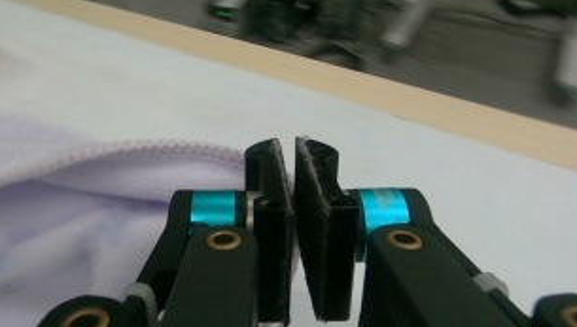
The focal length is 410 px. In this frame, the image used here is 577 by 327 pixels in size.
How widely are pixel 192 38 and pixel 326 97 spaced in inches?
7.32

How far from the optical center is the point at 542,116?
1.38 meters

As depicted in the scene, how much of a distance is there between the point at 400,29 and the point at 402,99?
1.44 metres

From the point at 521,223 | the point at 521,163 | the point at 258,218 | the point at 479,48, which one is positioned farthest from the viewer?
the point at 479,48

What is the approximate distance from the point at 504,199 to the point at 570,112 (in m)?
1.38

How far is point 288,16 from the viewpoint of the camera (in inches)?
63.76

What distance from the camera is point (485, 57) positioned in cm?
163.7

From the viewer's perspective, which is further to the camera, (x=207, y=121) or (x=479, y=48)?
(x=479, y=48)

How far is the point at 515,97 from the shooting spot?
4.769ft

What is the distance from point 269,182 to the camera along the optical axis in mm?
91

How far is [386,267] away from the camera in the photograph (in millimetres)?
67

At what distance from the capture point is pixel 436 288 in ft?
0.20

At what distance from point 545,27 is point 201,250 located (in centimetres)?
212.9

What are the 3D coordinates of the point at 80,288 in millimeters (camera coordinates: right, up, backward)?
(-98, -59, -184)

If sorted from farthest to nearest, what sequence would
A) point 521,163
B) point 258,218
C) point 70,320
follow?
point 521,163
point 258,218
point 70,320

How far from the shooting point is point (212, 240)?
0.07 meters

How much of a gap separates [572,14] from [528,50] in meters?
0.37

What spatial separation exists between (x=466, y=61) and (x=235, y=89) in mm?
1499

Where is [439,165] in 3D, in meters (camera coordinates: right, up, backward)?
(0.099, -0.001, -0.284)

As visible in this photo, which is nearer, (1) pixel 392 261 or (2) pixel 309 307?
(1) pixel 392 261

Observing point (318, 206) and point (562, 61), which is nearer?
point (318, 206)

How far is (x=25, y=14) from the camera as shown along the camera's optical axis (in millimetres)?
446

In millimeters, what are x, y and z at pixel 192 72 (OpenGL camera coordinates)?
(-87, 81, -359)
